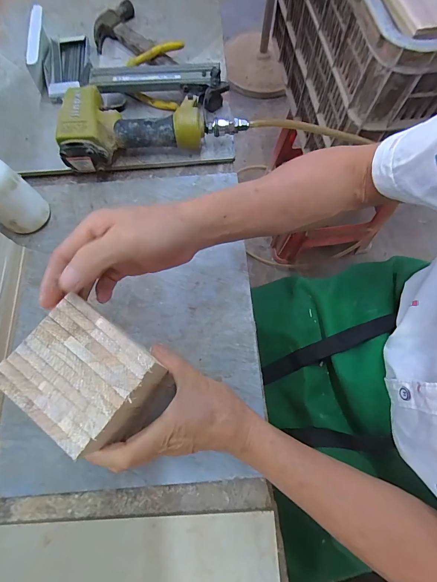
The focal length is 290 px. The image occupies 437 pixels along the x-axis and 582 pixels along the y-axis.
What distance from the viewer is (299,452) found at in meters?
0.277

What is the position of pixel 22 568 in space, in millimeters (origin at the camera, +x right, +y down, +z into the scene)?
(-197, 278, 294)

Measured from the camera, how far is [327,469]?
274 millimetres

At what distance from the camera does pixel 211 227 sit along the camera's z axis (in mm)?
259

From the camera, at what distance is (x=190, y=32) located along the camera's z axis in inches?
21.17

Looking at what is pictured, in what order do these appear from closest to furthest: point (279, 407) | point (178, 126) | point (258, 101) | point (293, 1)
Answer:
1. point (178, 126)
2. point (279, 407)
3. point (293, 1)
4. point (258, 101)

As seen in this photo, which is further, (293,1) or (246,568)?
(293,1)

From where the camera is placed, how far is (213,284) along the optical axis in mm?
387

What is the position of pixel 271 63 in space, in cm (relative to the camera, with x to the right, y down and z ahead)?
(24.7, -105.7, 136.0)

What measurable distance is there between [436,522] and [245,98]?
1.568 metres

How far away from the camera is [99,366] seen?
21.2 cm

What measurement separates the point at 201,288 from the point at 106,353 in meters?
0.188

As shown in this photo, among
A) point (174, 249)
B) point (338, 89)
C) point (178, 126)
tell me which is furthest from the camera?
point (338, 89)

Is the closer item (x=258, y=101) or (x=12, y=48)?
(x=12, y=48)

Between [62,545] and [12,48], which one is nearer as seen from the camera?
[62,545]

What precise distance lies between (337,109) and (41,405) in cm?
61.8

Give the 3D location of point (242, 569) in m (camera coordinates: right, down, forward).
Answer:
(0.024, 0.282, 0.297)

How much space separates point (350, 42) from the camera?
1.522 ft

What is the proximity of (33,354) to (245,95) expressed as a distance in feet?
5.038

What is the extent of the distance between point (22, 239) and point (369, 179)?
443 mm

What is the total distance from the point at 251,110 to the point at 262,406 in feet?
4.826

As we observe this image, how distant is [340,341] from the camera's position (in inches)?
15.35

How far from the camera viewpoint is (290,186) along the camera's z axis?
0.289 m
